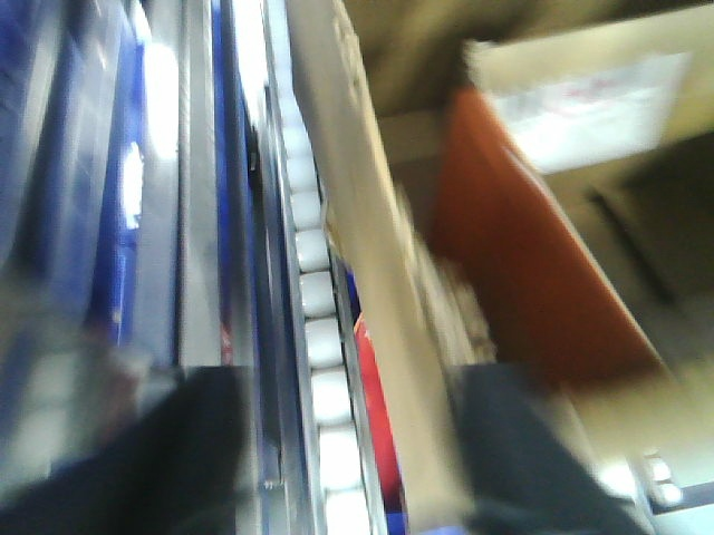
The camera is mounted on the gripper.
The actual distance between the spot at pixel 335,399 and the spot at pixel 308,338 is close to 1.8 in.
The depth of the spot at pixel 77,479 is 2.9 in.
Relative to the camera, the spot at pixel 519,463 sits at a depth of 3.1 in.
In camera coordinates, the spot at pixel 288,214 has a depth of 16.8 in.
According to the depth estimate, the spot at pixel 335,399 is 13.6 in from the camera.
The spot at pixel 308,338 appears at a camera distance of 14.5 in.
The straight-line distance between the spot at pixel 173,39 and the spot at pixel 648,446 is 18.2 in.
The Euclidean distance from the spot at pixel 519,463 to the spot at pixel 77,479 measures 2.4 in.
